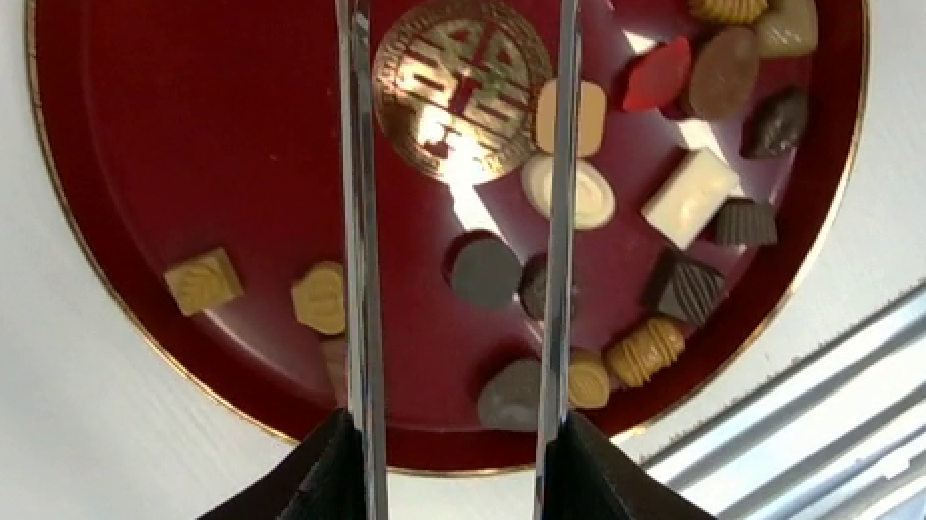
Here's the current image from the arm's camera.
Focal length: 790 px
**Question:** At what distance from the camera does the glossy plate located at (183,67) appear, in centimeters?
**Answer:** It's about 29.0 cm away.

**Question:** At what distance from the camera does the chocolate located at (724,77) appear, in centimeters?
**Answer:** It's about 29.5 cm away.

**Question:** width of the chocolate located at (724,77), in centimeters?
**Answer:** Something like 2.5 cm.

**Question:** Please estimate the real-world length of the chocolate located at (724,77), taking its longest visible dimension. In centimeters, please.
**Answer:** 3.6 cm, roughly.

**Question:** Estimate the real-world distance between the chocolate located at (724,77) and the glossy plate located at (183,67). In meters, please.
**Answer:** My estimate is 0.201 m.

